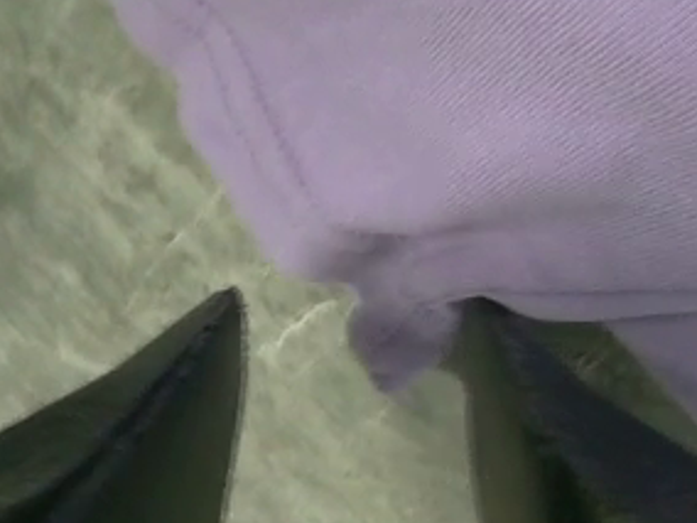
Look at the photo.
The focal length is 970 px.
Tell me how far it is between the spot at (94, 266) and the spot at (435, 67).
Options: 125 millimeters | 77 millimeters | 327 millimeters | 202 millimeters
125 millimeters
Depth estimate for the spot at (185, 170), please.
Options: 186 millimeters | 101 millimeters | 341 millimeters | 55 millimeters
186 millimeters
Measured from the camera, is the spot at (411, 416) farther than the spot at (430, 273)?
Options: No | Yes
Yes
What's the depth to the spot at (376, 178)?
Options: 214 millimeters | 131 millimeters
131 millimeters
